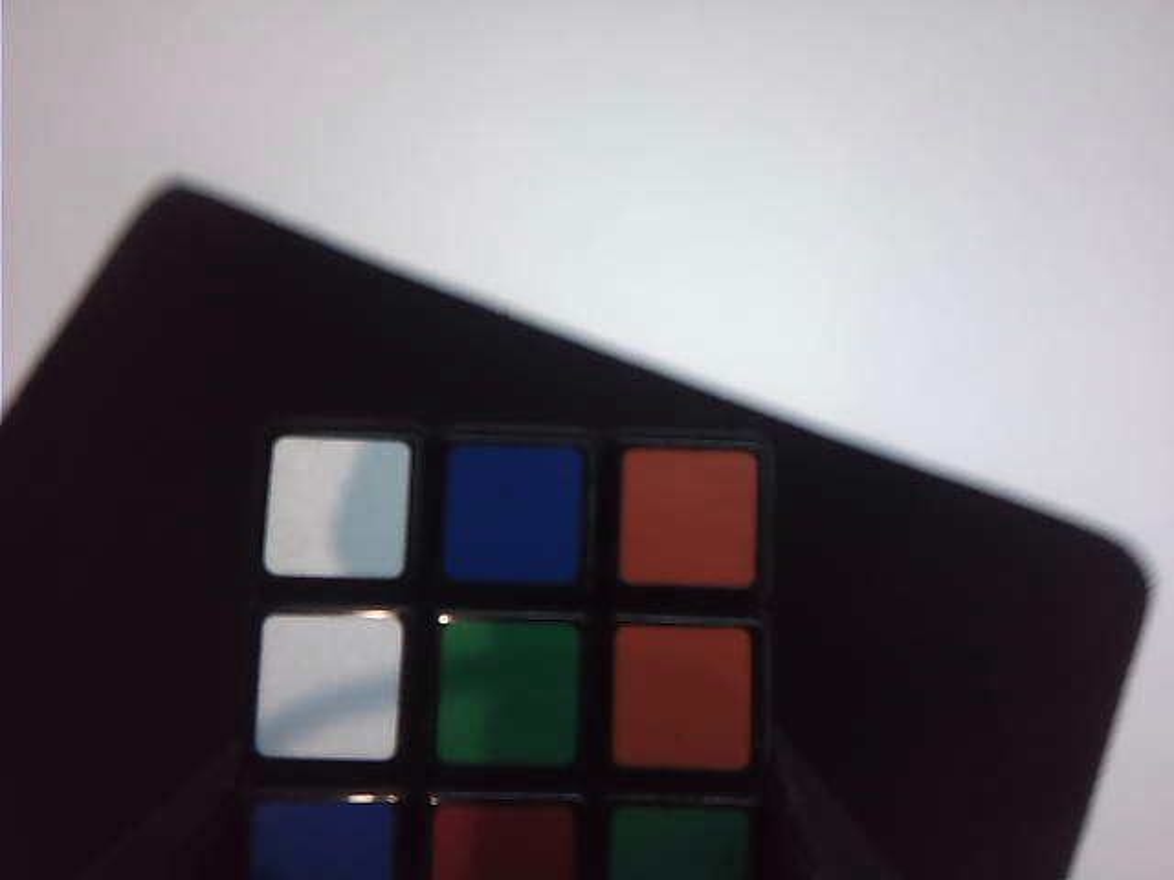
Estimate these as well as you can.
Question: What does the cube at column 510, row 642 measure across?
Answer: about 0.015 m

